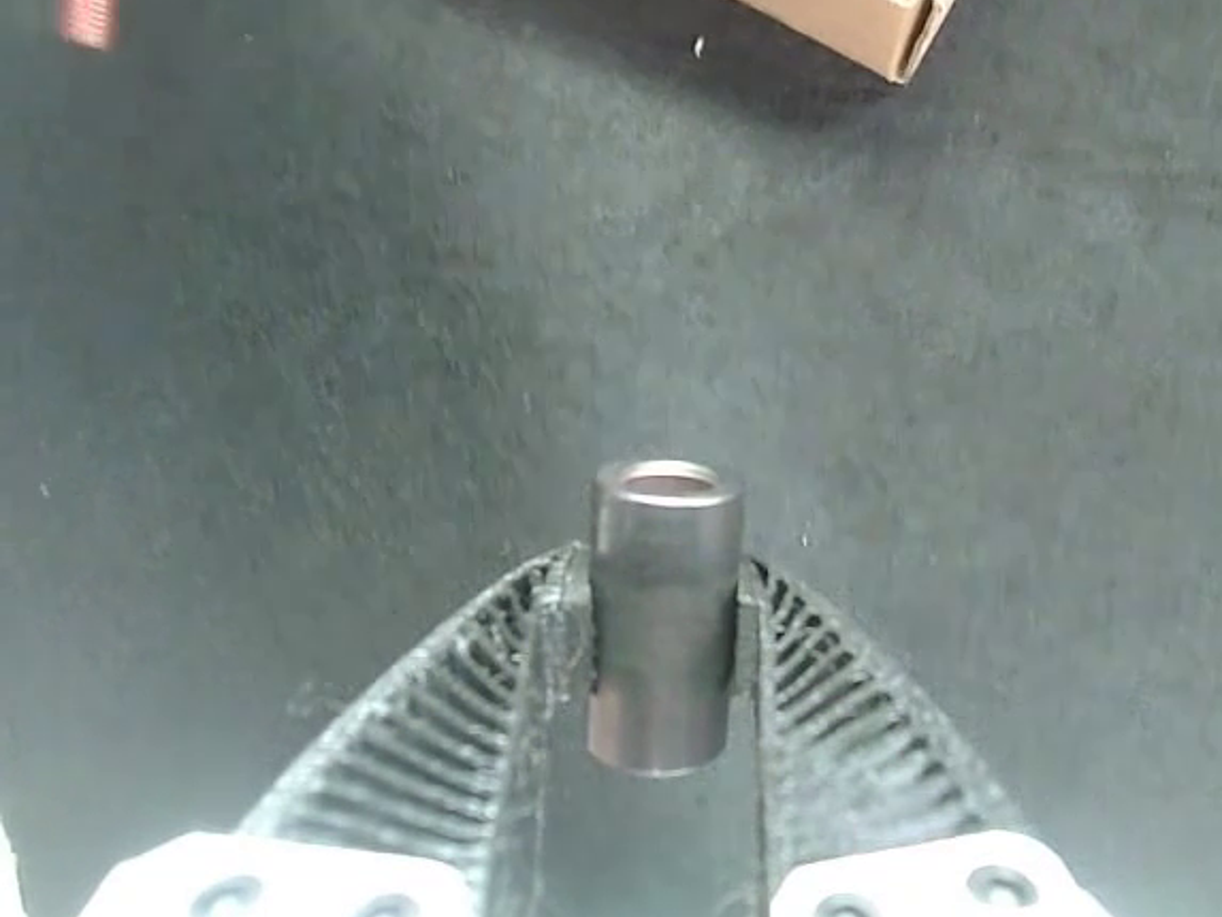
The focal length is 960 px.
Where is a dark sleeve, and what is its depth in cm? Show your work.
Pixel: (664, 615)
Opposite edges: (664, 775), (668, 461)
Size in pixels = sqrt((668 - 664)^2 + (775 - 461)^2) = 314 px
True size ≈ 4.0 cm
Distance = focal length * true size / size in pixels = 960 * 4.0 / 314 = 12.2 cm
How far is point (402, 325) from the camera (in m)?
0.24
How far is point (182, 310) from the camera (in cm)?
24.9
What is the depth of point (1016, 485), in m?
0.23
